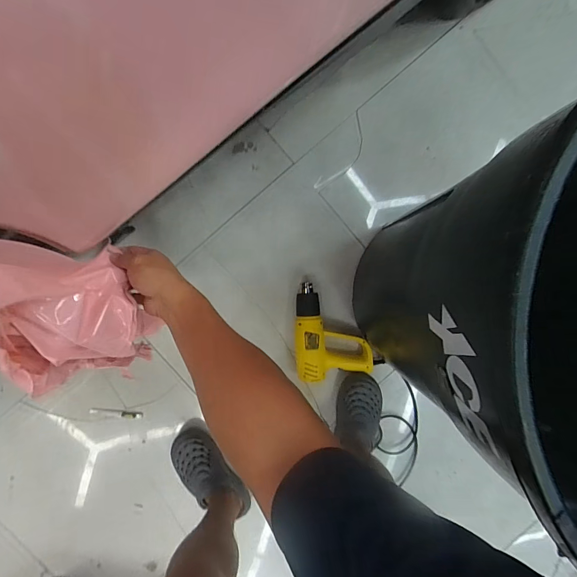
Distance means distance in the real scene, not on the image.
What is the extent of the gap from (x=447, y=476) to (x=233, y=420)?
819 mm

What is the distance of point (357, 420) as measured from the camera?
87.8 centimetres

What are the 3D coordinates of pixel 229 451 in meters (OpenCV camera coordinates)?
(-0.057, 0.156, 0.340)

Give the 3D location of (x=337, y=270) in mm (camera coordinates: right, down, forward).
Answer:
(129, -47, 926)

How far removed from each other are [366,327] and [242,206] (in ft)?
1.45

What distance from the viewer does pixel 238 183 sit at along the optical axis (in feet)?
3.01

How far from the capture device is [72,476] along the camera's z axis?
0.91 m

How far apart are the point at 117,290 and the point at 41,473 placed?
2.507 ft

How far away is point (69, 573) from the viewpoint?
0.91 m

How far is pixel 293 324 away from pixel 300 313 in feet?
0.16

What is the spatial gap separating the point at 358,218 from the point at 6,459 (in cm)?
109.7

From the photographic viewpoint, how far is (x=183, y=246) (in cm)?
90.0

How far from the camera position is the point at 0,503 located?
2.958 ft

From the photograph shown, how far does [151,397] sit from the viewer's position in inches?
36.31

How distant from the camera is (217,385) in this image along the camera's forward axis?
0.36m

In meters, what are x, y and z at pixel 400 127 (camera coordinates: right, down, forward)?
(0.303, -0.435, 0.956)

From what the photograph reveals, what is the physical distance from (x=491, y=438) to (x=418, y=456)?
2.336 feet

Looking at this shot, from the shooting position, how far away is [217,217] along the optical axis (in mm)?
910
